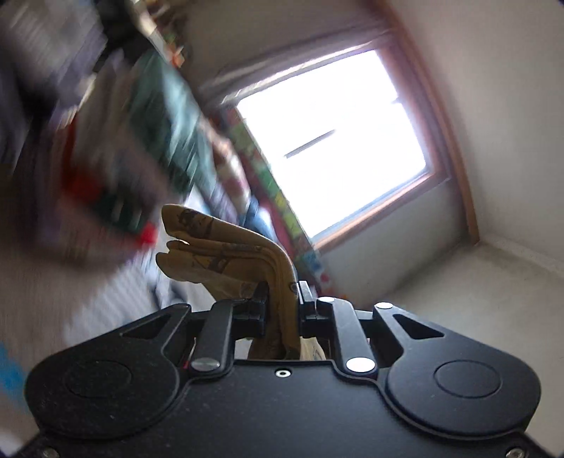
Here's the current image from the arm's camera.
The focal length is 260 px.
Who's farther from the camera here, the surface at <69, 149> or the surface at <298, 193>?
The surface at <298, 193>

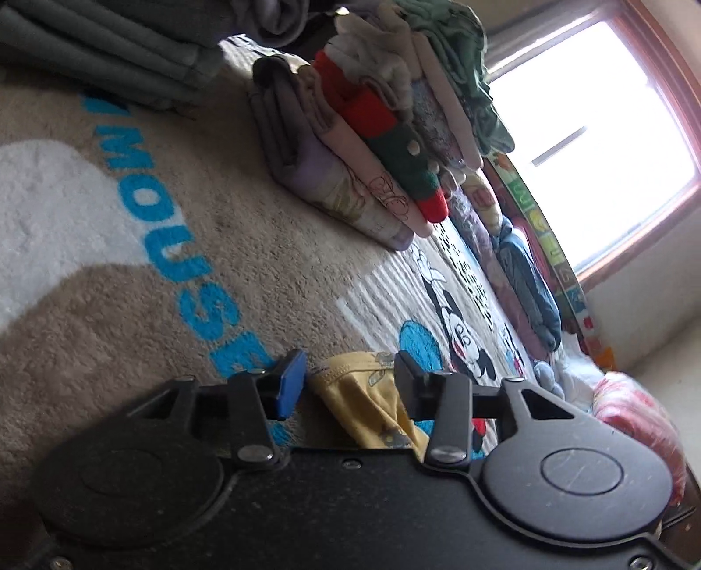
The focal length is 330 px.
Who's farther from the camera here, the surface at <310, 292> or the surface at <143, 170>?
The surface at <310, 292>

